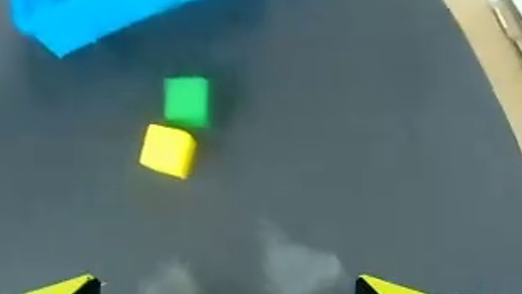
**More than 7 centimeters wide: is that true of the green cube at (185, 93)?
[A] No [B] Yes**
A

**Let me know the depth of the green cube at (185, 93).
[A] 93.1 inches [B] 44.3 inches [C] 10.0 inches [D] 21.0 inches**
C

